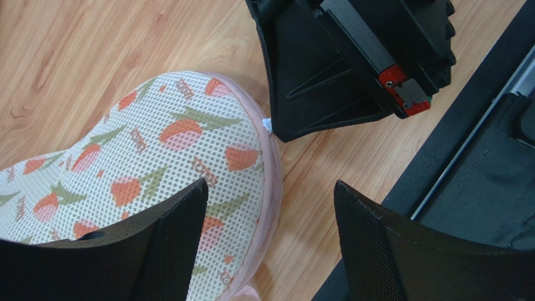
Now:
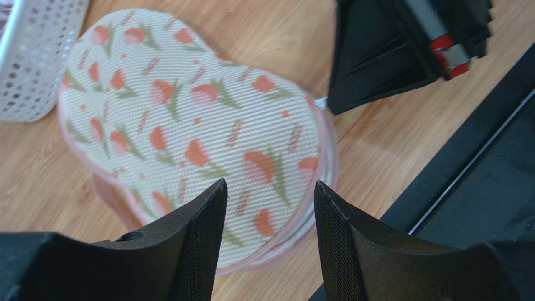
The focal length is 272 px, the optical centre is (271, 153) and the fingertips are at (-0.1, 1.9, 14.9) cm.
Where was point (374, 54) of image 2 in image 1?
[314, 76]
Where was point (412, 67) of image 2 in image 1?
[363, 93]
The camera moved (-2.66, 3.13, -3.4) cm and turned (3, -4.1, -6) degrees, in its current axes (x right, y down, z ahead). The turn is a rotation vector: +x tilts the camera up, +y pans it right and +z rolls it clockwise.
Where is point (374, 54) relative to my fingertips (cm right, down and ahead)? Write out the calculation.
Match in image 1: (314, 76)
Lens distortion: small
With the camera's turn undone = (314, 76) rotated by (-3, 4.1, 6) degrees = (341, 96)
Shift in y = 96 − 54 = 42 px
Pixels from centre = 96 − 153 = -57 px
Depth = (focal length × move down − pixels from centre × move ahead) ÷ shift = (272 × 3.13 − (-57) × (-3.4)) ÷ 42 = (851.36 − 193.8) ÷ 42 = 657.56 ÷ 42 = 15.7 cm
Right of the camera = (x − centre x) × depth ÷ focal length = (374 − 271) × 15.7 ÷ 272 = 5.9 cm
Down from the camera = (y − centre y) × depth ÷ focal length = (54 − 153) × 15.7 ÷ 272 = -5.7 cm
Offset = (right, down, depth) − fingertips = (5.9, -5.7, 15.7) − (-0.1, 1.9, 14.9) = (6.0, -7.6, 0.8) cm
If I closed now, would that point be between the fingertips? no
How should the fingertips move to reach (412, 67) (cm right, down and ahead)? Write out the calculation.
Match in image 1: (363, 93)
Lens distortion: small
With the camera's turn undone = (363, 93) rotated by (-3, 4.1, 6) degrees = (389, 117)
Shift in y = 117 − 67 = 50 px
Pixels from centre = 117 − 153 = -36 px
Depth = (focal length × move down − pixels from centre × move ahead) ÷ shift = (272 × 3.13 − (-36) × (-3.4)) ÷ 50 = (851.36 − 122.4) ÷ 50 = 728.96 ÷ 50 = 14.6 cm
Right of the camera ≈ 7.7 cm
Down from the camera ≈ -4.7 cm
Offset = (right, down, depth) − fingertips = (7.7, -4.7, 14.6) − (-0.1, 1.9, 14.9) = (7.8, -6.6, -0.3) cm
If I closed now, would that point be between the fingertips? no
